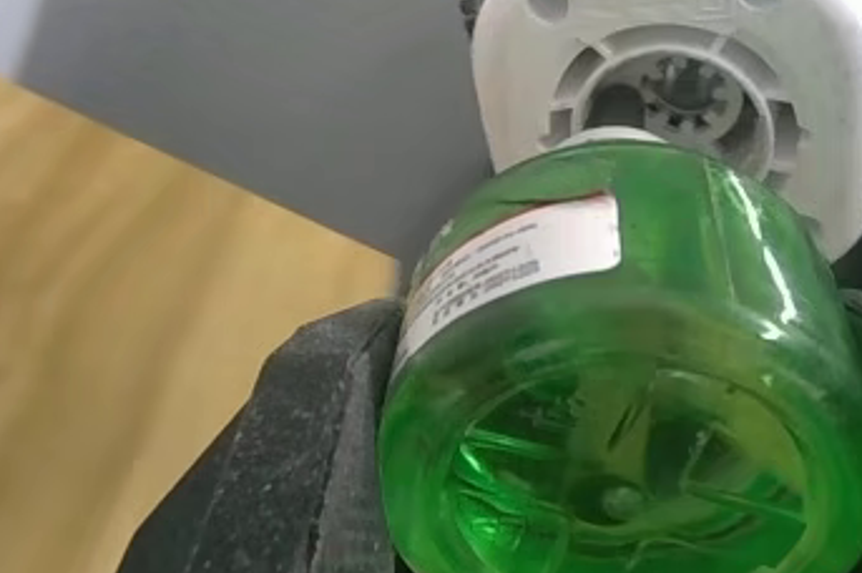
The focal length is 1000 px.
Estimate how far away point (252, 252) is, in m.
0.56
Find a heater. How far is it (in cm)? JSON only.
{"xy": [679, 33], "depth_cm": 12.1}
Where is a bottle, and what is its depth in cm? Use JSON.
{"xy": [624, 390], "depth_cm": 7.9}
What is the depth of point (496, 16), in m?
0.13
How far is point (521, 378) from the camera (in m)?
0.08
